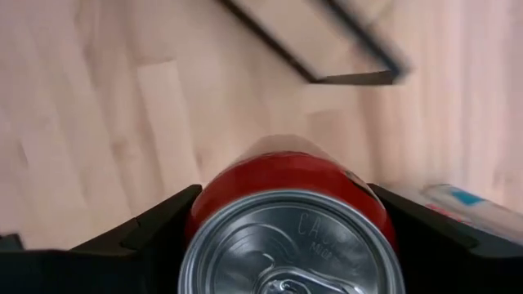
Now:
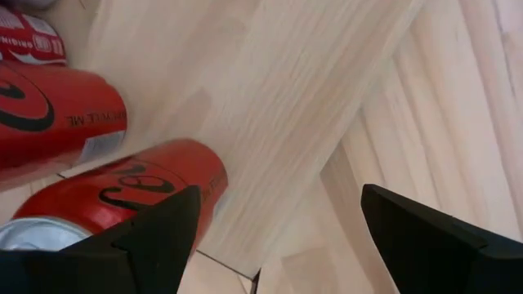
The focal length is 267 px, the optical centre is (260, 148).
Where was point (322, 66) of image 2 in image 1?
out of view
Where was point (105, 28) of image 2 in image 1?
out of view
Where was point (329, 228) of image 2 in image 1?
[348, 92]
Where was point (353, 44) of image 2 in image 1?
out of view
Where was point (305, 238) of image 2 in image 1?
[329, 99]
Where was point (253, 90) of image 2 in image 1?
out of view
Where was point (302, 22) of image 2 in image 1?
out of view
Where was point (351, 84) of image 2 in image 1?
out of view
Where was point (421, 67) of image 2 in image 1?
out of view
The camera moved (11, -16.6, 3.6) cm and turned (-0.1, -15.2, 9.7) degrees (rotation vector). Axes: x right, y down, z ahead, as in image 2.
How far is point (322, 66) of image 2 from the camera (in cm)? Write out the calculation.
Same point in image 1: out of view, so can't triangulate
Estimated depth ≈ 18.0 cm
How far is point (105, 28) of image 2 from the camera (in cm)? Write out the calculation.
Same point in image 1: out of view, so can't triangulate
Estimated depth ≈ 19.3 cm
